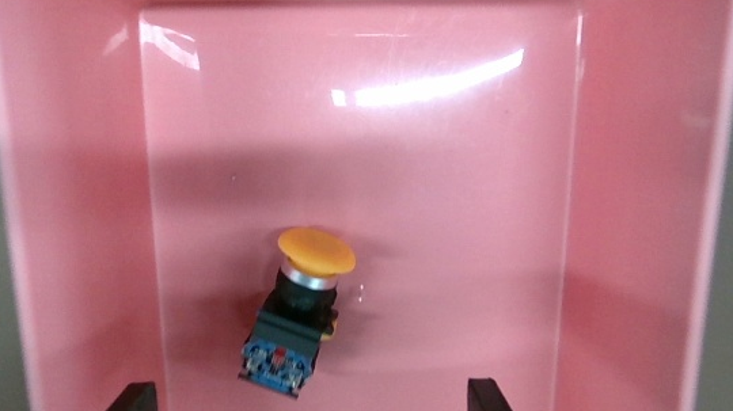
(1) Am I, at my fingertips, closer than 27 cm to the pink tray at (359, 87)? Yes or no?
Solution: yes
